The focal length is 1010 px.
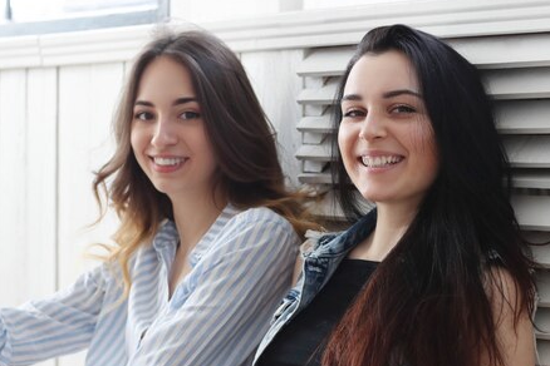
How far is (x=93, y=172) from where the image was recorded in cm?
191

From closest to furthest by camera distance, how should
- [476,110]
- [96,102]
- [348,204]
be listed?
[476,110] → [348,204] → [96,102]

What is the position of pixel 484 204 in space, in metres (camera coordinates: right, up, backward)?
(0.29, -0.03, -1.39)

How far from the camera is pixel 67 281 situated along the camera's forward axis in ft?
7.16

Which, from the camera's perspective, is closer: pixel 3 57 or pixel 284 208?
pixel 284 208

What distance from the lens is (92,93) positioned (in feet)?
6.92

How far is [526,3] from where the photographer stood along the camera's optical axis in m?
1.45

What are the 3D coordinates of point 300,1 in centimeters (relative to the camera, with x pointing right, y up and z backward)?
(5, 35, -193)

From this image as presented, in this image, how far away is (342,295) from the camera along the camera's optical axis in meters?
1.51

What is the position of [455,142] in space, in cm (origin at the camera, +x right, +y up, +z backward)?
(25, 6, -140)

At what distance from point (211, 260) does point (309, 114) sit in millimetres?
320

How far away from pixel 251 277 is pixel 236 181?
0.73ft

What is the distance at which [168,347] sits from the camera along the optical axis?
155cm

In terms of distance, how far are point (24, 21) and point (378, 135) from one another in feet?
4.23

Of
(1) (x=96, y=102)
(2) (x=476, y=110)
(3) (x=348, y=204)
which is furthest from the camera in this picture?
(1) (x=96, y=102)

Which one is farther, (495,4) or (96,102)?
(96,102)

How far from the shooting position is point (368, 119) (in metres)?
1.44

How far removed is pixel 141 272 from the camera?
182cm

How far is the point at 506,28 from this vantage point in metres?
1.47

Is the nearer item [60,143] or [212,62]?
[212,62]

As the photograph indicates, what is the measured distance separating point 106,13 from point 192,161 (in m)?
0.72

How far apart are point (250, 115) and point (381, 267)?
1.50 ft

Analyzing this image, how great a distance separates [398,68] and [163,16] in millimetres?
855
